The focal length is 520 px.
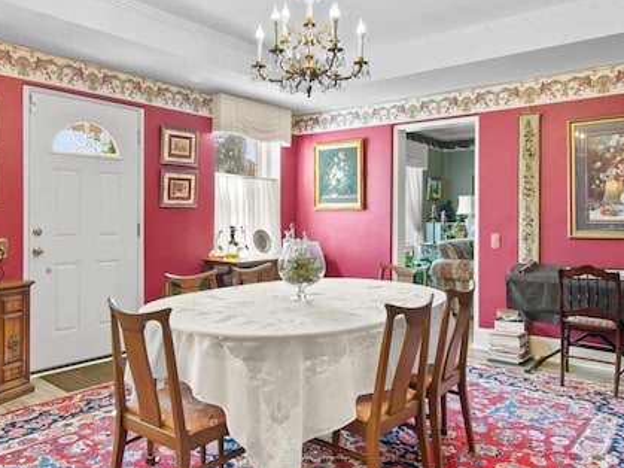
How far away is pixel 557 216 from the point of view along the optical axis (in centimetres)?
487

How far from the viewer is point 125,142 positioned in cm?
456

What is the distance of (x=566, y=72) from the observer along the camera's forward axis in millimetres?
4679

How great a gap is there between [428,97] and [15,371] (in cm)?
453

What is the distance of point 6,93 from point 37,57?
40 centimetres

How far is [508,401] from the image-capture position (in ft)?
12.3

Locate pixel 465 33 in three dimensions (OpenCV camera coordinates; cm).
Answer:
(123, -162, 422)

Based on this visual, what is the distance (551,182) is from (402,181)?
5.09 feet

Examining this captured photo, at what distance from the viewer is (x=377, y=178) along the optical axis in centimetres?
593

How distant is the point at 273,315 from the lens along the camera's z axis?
8.02ft

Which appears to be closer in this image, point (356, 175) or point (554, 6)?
point (554, 6)

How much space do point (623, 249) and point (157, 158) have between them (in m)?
4.18

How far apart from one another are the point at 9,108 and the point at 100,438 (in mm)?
2535

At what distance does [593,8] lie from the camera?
3696mm

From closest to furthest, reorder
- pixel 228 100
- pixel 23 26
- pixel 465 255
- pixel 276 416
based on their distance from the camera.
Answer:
pixel 276 416 → pixel 23 26 → pixel 228 100 → pixel 465 255

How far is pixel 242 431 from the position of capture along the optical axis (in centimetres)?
205

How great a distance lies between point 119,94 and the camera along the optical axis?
4.50 m

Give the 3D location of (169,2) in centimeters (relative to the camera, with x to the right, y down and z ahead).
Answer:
(-101, -164, 350)

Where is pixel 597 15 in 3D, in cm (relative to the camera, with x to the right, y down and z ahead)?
(197, -152, 371)

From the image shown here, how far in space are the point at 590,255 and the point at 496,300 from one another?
917mm

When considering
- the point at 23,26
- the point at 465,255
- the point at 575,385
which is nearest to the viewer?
the point at 23,26

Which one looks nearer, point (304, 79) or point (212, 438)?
point (212, 438)

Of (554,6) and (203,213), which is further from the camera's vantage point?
(203,213)
